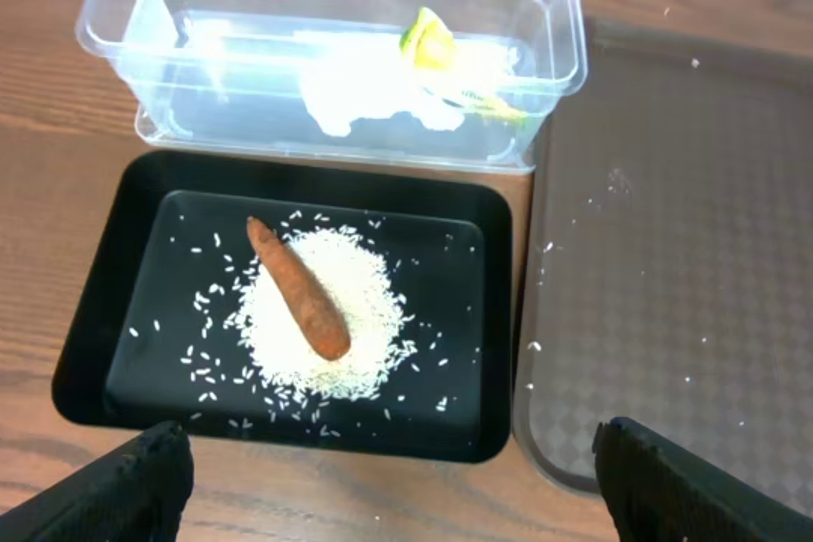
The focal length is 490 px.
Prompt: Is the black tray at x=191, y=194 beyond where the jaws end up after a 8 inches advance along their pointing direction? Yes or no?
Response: yes

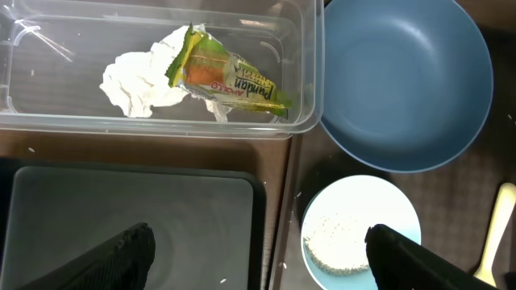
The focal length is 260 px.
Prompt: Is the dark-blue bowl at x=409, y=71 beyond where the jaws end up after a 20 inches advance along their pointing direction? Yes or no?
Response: no

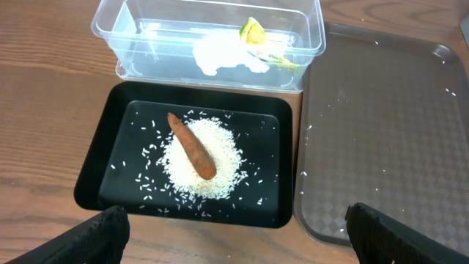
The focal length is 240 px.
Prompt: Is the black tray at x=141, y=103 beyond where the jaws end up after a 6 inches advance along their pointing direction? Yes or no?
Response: yes

